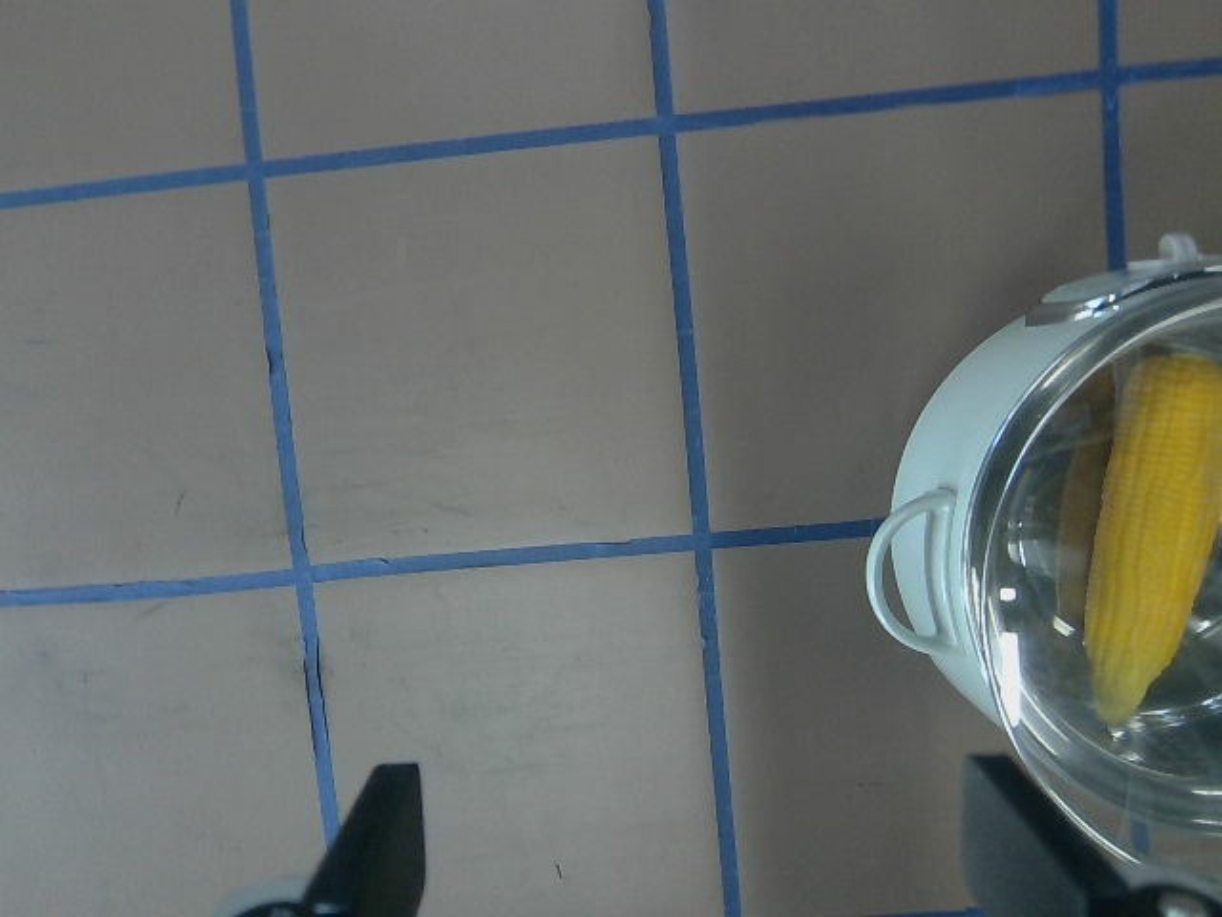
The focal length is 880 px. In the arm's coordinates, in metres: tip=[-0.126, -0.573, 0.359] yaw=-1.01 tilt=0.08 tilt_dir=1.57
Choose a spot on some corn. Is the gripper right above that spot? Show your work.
Corn: pixel (1159, 511)
Spot straight below the gripper: (679, 521)
Error right in the picture ≈ 0.222 m
Error up in the picture ≈ 0.017 m
Picture right, in the arm's axes = (cos(yaw), sin(yaw)) = (cos(-1.01), sin(-1.01)) = (0.532, -0.847)
Picture up, in the arm's axes = (-sin(yaw), cos(yaw)) = (0.847, 0.532)
Move = error right × picture right + error up × picture up = 0.222 × (0.532, -0.847) + 0.017 × (0.847, 0.532) = (0.133, -0.179) m
Goal = tip + move = (-0.126, -0.573) + (0.133, -0.179) = (0.007, -0.752) m
Distance to move = √(0.133² + (-0.179)²) = 0.223 m
Lined up (within 0.02 m)? 0.223 ≥ 0.02, so no
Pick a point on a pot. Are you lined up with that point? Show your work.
Pot: pixel (986, 533)
Spot straight below the gripper: (679, 521)
Error right in the picture ≈ 0.128 m
Error up in the picture ≈ 0.013 m
Picture right, in the arm's axes = (cos(yaw), sin(yaw)) = (cos(-1.01), sin(-1.01)) = (0.532, -0.847)
Picture up, in the arm's axes = (-sin(yaw), cos(yaw)) = (0.847, 0.532)
Move = error right × picture right + error up × picture up = 0.128 × (0.532, -0.847) + 0.013 × (0.847, 0.532) = (0.079, -0.101) m
Goal = tip + move = (-0.126, -0.573) + (0.079, -0.101) = (-0.047, -0.674) m
Distance to move = √(0.079² + (-0.101)²) = 0.128 m
Lined up (within 0.02 m)? 0.128 ≥ 0.02, so no
